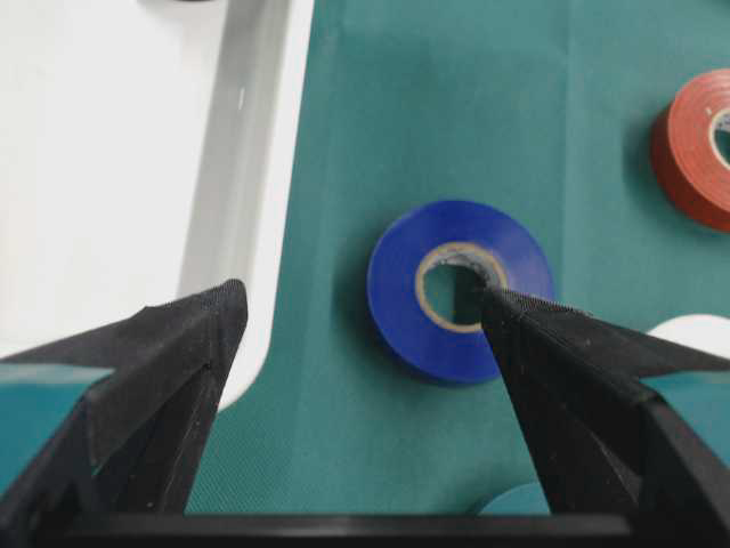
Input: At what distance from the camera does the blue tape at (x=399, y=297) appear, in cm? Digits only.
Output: 28.1
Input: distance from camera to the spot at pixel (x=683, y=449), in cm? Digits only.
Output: 8.4
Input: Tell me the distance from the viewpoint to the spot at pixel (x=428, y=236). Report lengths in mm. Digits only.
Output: 290
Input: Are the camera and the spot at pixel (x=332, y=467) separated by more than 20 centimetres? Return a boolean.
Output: true
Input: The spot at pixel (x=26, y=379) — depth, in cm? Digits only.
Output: 10.0
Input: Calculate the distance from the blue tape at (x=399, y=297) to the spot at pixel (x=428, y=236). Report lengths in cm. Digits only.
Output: 2.8
